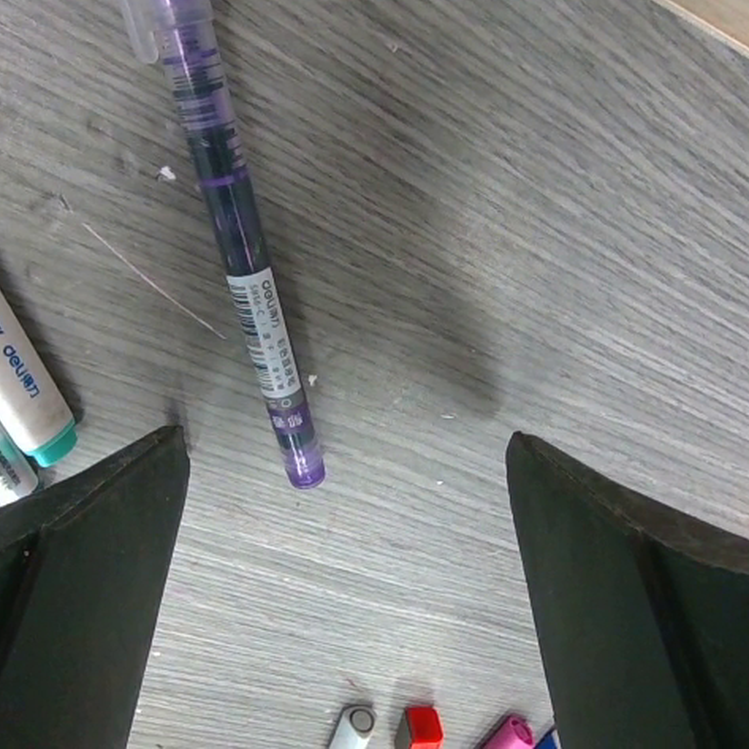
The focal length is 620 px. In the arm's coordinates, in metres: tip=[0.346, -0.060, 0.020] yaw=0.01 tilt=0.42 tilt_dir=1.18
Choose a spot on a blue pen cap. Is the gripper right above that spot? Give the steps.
Blue pen cap: at (64, 441)
Spot straight below the gripper: (342, 427)
Offset right in the picture: about -0.064 m
Offset up in the picture: about 0.007 m (measured in the arm's xy plane; from this camera angle, the point appears below the landing spot)
Picture right, in the arm's axes = (cos(yaw), sin(yaw)) = (cos(0.01), sin(0.01)) = (1.000, 0.010)
Picture up, in the arm's axes = (-sin(yaw), cos(yaw)) = (-0.010, 1.000)
Move = offset right * picture right + offset up * picture up = -0.064 * (1.000, 0.010) + 0.007 * (-0.010, 1.000) = (-0.064, 0.006) m
New position = tip + move = (0.346, -0.060) + (-0.064, 0.006) = (0.282, -0.054) m
Length of the move = sqrt((-0.064)^2 + 0.006^2) = 0.064 m
Lined up (within 0.02 m)? 0.064 >= 0.02, so no
